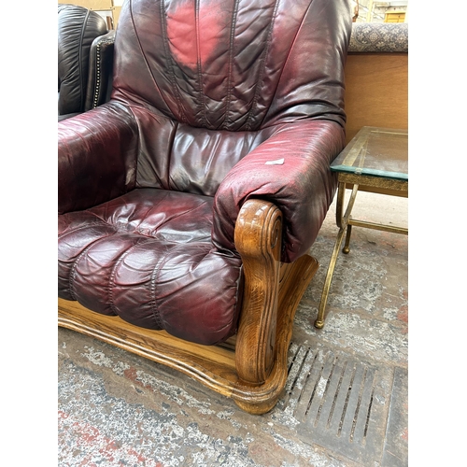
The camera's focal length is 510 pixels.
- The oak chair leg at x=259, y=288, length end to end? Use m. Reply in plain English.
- Probably 0.45 metres.
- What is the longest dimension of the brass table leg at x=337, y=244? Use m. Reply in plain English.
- I'd put the brass table leg at x=337, y=244 at 0.51 metres.
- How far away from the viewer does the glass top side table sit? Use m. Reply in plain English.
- Roughly 1.43 metres.
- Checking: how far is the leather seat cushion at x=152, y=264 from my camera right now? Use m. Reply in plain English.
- About 1.32 metres from the camera.
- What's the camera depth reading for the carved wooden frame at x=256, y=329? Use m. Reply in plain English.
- It's 1.31 metres away.
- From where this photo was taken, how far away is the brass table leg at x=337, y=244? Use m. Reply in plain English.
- Roughly 1.74 metres.
